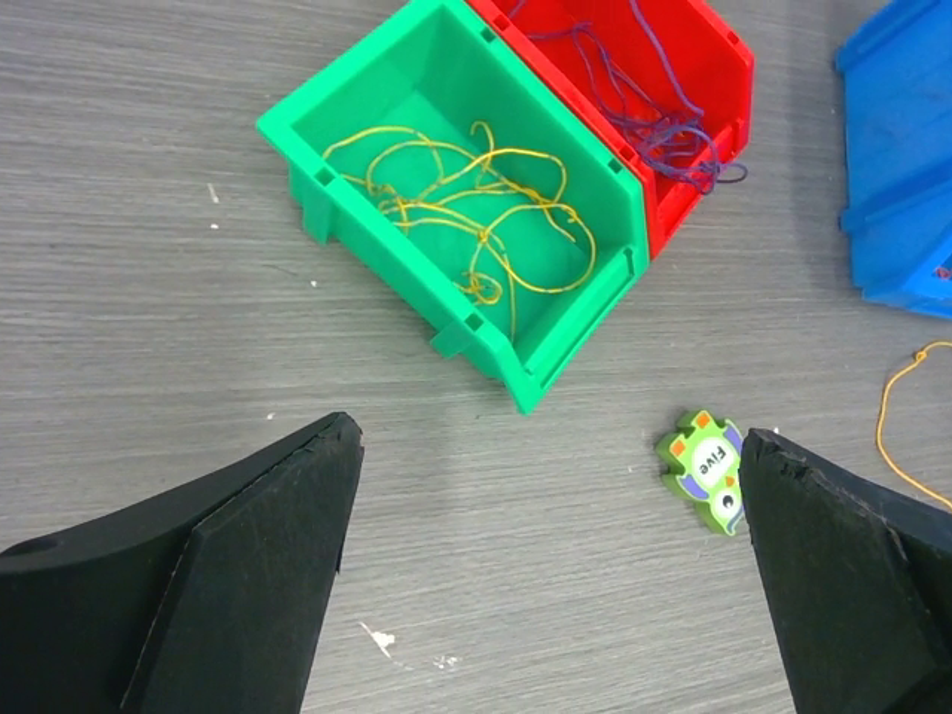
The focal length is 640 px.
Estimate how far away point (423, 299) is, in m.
0.324
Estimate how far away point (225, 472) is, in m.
0.106
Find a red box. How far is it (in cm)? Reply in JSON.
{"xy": [711, 58], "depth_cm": 38.1}
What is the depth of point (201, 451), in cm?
31.0
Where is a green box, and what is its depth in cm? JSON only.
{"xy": [432, 78], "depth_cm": 35.7}
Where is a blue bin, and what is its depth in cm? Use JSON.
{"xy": [943, 55], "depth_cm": 41.6}
